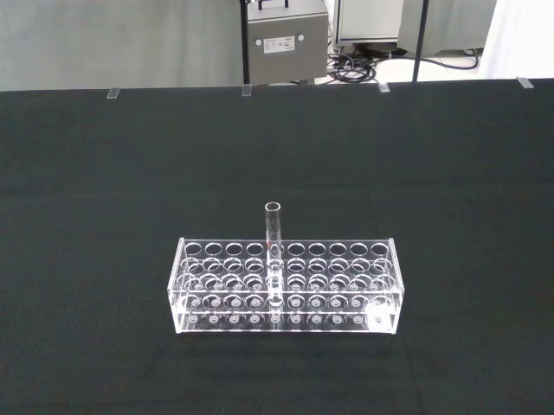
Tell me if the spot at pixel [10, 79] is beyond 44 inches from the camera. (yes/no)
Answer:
Yes.
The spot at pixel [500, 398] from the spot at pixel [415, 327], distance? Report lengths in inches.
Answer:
4.4 inches.
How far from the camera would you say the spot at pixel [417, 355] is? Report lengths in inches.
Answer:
22.9 inches.
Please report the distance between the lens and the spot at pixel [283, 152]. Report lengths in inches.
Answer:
35.0 inches.
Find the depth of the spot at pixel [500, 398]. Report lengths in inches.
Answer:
21.4 inches.
